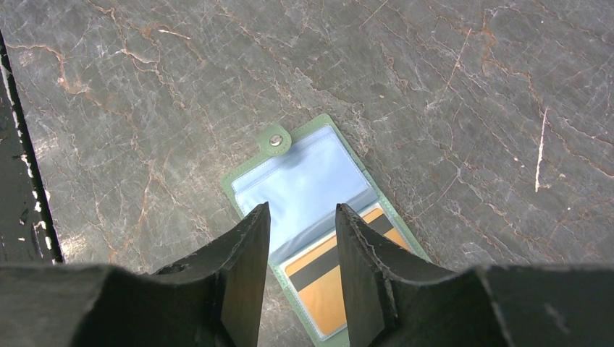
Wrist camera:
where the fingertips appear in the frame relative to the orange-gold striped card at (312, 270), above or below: above
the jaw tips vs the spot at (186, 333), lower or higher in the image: higher
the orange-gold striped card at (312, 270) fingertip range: 9.8 centimetres
